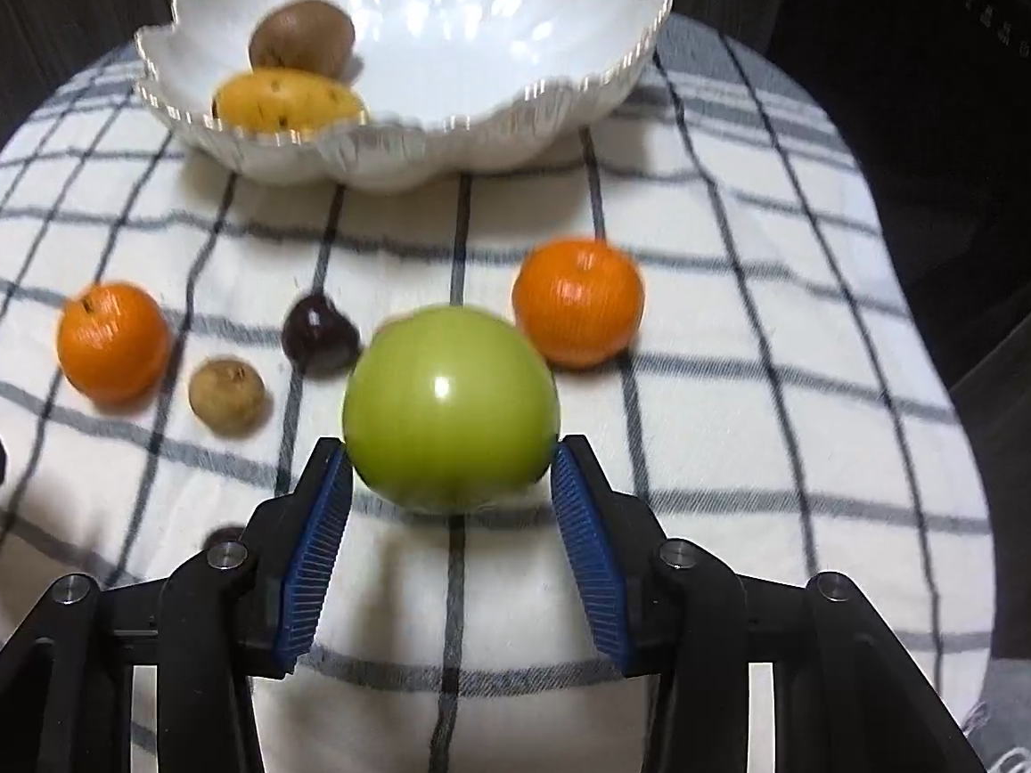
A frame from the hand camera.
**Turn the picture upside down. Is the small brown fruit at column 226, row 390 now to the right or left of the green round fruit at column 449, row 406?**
right

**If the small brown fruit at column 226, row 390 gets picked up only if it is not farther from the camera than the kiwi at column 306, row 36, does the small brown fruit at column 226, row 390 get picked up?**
yes

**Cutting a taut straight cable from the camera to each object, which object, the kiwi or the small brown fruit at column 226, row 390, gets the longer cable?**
the kiwi

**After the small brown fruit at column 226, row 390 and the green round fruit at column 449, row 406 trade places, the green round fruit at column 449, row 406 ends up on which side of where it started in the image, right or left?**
left

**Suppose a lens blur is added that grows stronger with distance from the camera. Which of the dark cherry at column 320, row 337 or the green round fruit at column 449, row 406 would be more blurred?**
the dark cherry

